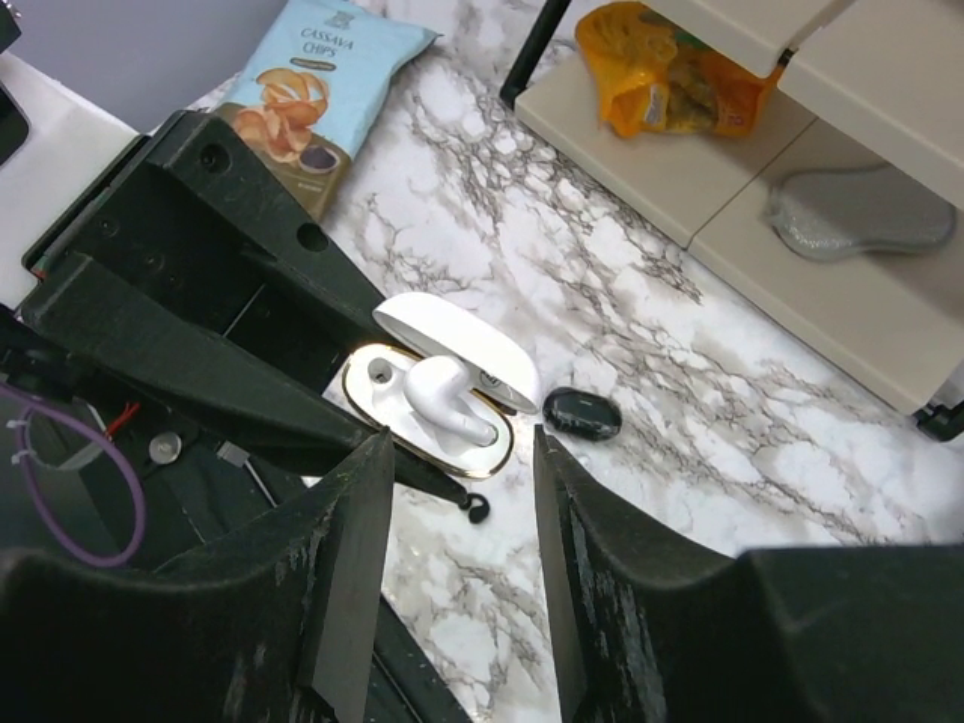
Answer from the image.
[request] lateral delta fingertips to the small black oval case at column 582, row 411
I need it in inches. No need to be exact. Leave out the unit. Count right as positive.
[reply] 3
[request] Report the depth value at the small black oval case at column 582, row 411. I need it in inches. No need to be exact. Leave out the unit.
[reply] 19
